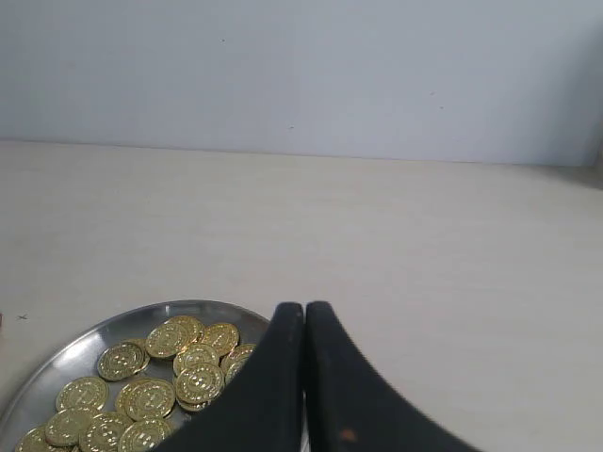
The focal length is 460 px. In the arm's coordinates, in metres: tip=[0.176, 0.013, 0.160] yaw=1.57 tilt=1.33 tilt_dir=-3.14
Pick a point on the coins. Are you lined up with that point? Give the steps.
Coins: pixel (179, 367)
Spot straight below the gripper: below the image
Offset right in the image ≈ -0.091 m
Offset up in the image ≈ 0.142 m
Image right, in the arm's axes = (cos(yaw), sin(yaw)) = (cos(1.57), sin(1.57)) = (0.001, 1.000)
Image up, in the arm's axes = (-sin(yaw), cos(yaw)) = (-1.000, 0.001)
Move = offset right * image right + offset up * image up = -0.091 * (0.001, 1.000) + 0.142 * (-1.000, 0.001) = (-0.142, -0.091) m
New position = tip + move = (0.176, 0.013) + (-0.142, -0.091) = (0.034, -0.078) m
Distance to move = sqrt((-0.142)^2 + (-0.091)^2) = 0.169 m
Lined up (within 0.02 m)? 0.169 >= 0.02, so no
